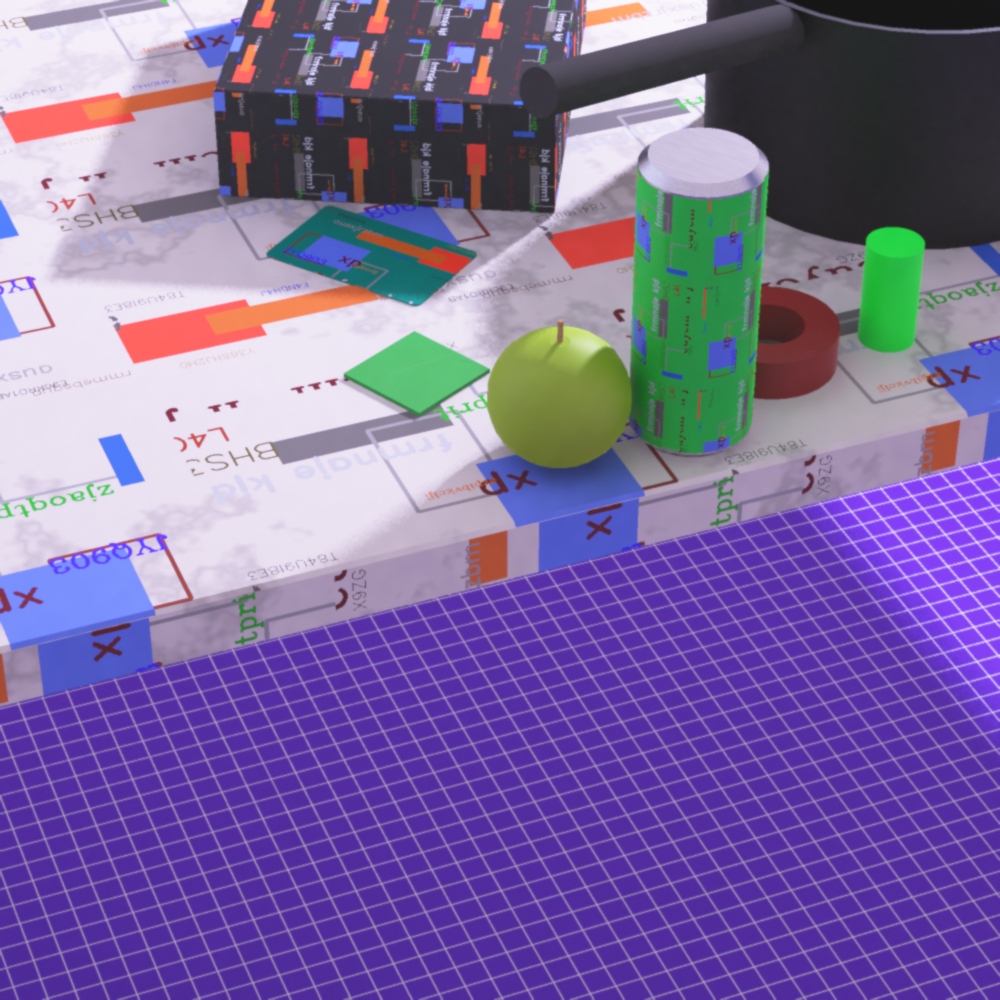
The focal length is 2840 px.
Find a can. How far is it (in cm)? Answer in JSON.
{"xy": [696, 290], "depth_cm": 115.0}
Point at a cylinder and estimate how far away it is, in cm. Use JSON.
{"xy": [890, 289], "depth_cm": 124.9}
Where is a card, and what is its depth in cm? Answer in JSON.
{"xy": [372, 255], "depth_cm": 133.3}
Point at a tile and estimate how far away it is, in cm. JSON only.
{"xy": [416, 373], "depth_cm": 125.2}
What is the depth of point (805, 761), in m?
2.20
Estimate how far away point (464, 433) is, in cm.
121.9
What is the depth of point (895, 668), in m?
2.29
